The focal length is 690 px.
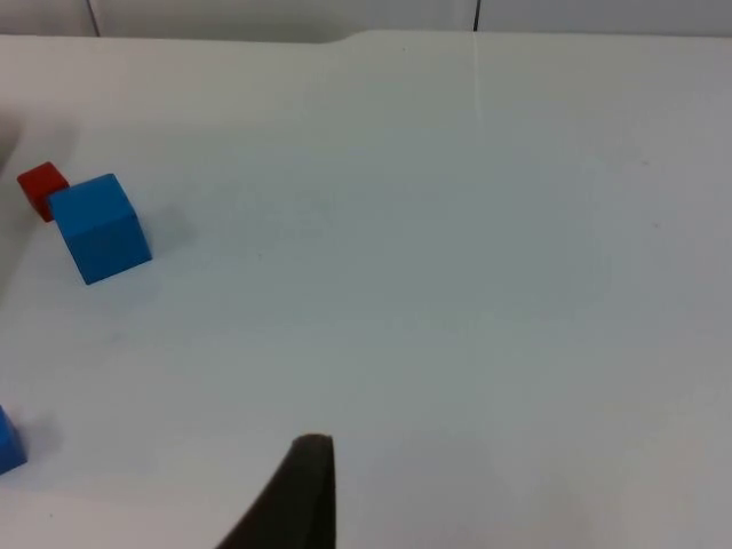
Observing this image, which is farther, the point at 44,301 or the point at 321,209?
the point at 321,209

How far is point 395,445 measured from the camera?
421 mm

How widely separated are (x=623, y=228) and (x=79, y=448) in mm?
416

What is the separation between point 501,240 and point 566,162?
0.113m

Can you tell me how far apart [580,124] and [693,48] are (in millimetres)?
188

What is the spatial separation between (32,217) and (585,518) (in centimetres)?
45.3

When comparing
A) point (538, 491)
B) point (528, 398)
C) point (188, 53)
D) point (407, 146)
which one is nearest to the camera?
point (538, 491)

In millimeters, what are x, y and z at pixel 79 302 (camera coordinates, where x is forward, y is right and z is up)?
(494, -201, -6)

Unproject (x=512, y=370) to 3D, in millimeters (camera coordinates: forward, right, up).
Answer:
(457, 97, -50)

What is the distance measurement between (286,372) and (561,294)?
0.665 ft

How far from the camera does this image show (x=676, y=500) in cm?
40.0

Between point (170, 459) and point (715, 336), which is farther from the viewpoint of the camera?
point (715, 336)

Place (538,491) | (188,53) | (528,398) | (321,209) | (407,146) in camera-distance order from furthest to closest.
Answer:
1. (188,53)
2. (407,146)
3. (321,209)
4. (528,398)
5. (538,491)

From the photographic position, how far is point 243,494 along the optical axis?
40.1cm

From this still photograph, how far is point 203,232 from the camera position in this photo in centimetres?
53.9

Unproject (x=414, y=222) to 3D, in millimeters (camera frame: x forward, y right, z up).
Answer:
(547, 39, 57)

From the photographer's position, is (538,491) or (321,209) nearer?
(538,491)

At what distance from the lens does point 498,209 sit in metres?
0.557

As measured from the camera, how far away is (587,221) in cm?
54.8

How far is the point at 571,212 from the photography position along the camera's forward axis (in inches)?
21.85

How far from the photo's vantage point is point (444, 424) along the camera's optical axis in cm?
43.1

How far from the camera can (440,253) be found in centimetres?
52.5

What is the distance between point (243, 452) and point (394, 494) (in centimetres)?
9.4
